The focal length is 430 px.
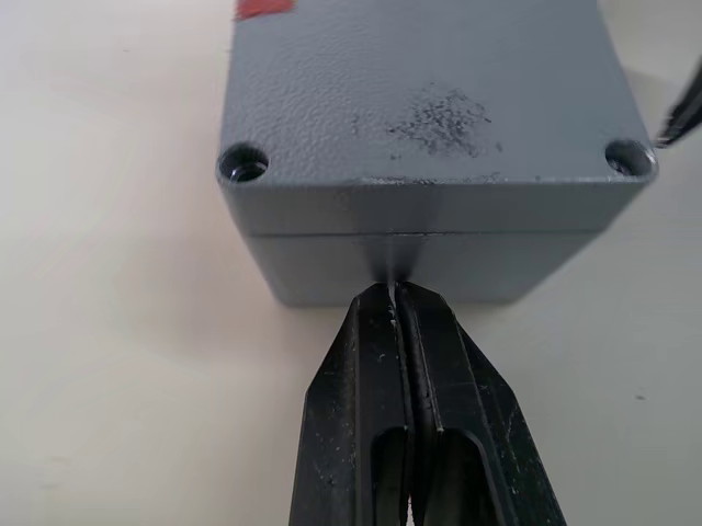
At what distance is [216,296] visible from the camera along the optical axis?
11.3cm

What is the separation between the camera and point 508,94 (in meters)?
0.073

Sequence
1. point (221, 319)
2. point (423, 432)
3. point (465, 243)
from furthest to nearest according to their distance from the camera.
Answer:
point (221, 319)
point (465, 243)
point (423, 432)

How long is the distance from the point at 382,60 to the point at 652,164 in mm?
48

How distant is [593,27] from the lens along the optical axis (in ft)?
0.267

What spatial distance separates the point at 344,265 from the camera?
84mm

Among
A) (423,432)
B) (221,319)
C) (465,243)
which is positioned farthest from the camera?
(221,319)

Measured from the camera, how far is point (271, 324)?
0.110m

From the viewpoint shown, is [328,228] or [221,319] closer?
[328,228]

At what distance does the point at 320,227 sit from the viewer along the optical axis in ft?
0.247

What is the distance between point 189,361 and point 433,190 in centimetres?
7.6

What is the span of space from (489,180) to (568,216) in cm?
2.1

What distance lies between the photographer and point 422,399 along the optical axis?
0.063 metres

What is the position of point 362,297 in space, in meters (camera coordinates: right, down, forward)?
(0.002, 0.007, 0.089)

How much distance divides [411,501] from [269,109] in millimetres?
66

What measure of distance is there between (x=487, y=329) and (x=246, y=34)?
8.7cm

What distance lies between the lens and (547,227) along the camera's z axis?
7.9cm

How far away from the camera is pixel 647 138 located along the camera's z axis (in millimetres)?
70

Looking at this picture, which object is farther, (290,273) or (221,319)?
(221,319)

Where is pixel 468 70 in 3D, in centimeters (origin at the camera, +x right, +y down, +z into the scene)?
(2.1, -3.4, 7.5)

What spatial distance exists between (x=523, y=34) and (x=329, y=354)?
0.070 meters

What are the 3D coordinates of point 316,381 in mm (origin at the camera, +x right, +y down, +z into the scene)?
(-5, 19, 68)

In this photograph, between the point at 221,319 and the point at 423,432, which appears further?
the point at 221,319
